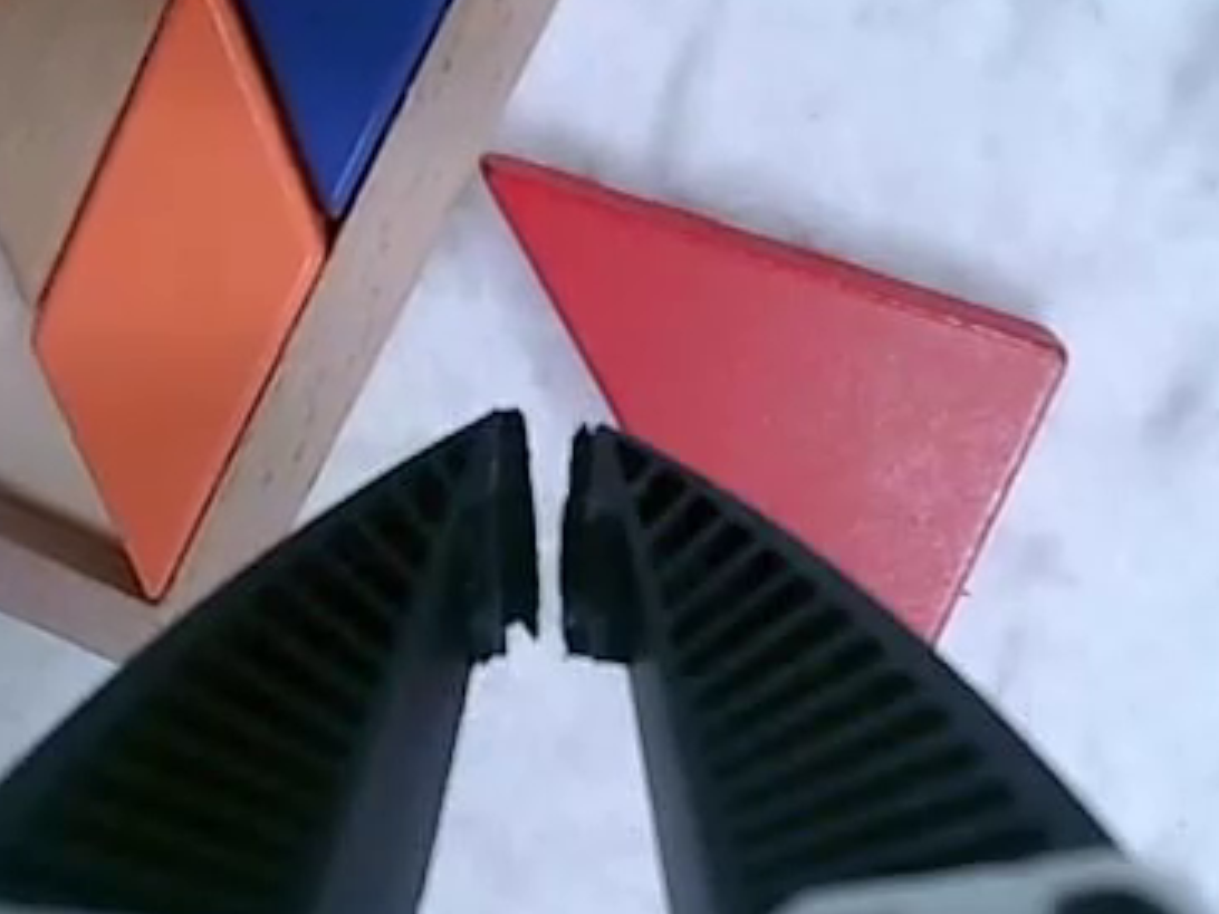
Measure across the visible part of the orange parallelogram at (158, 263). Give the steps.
Physical span ~ 2.6 cm
Edge pixels: (71, 225), (292, 322)
Span in pixels = sqrt((292 - 71)**2 + (322 - 225)**2) = 241 px
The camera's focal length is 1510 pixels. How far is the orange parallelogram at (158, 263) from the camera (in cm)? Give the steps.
Distance from the camera = focal length * physical span / span in pixels = 1510 * 2.6 / 241 = 16.3 cm
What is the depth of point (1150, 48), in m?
0.170
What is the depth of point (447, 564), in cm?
11.4
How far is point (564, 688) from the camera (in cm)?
19.3
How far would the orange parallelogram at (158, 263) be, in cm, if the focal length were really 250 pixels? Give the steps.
Distance from the camera = focal length * physical span / span in pixels = 250 * 2.6 / 241 = 2.7 cm
